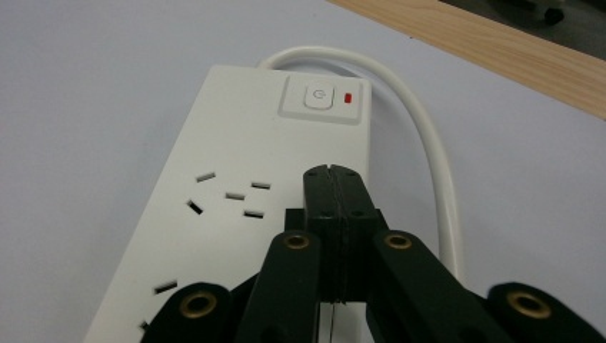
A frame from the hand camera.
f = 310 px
### From this vantage point, how far off is the power strip (inches)? A rough figure will do. Reply in plain English.
6 inches.

### How far does the camera sit from the power button (inches)? A rough figure will do. Reply in plain English.
The power button sits about 6 inches away.

